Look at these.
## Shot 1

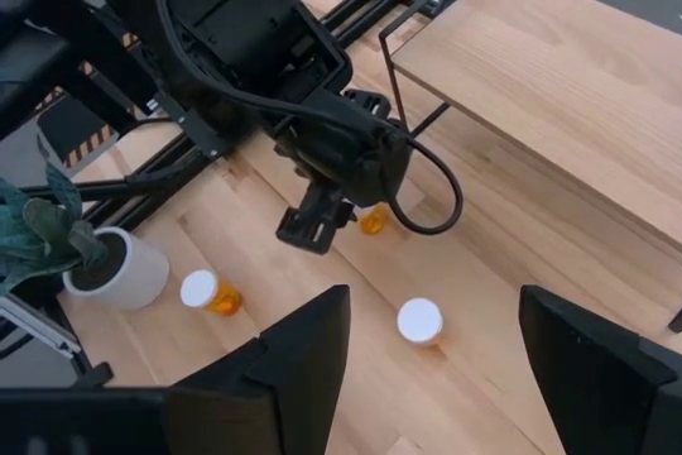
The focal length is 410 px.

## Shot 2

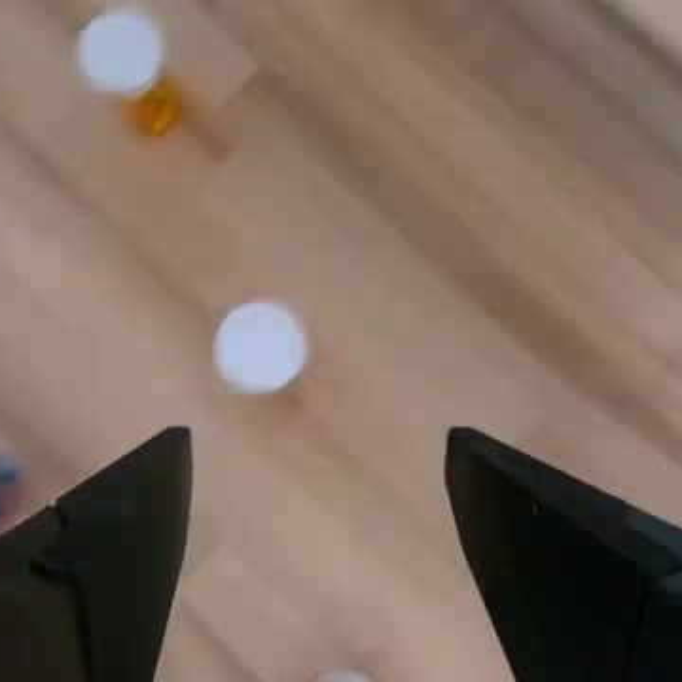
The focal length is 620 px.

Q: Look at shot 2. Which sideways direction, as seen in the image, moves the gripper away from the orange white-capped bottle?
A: right
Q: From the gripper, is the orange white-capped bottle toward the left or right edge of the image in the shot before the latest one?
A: left
